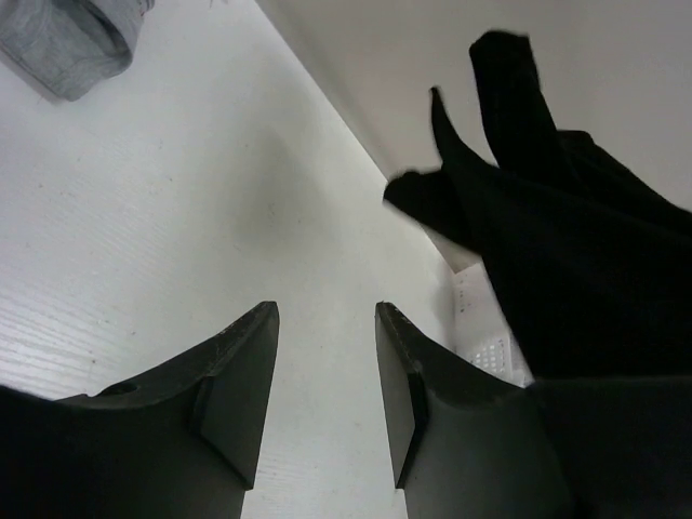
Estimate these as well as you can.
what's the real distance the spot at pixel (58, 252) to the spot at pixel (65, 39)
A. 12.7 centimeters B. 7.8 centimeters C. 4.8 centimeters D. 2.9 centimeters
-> A
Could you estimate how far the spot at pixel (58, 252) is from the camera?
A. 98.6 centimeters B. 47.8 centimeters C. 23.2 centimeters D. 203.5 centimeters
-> C
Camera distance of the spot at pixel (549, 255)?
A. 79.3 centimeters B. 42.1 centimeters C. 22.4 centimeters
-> C
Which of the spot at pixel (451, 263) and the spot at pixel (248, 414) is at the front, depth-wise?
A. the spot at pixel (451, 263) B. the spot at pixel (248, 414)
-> B
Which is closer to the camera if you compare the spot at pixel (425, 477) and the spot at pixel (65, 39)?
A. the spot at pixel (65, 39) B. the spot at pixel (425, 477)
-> B
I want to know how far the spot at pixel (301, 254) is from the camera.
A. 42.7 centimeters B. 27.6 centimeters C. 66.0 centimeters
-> A
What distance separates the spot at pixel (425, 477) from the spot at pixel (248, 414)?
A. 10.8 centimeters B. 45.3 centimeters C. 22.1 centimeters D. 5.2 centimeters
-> D
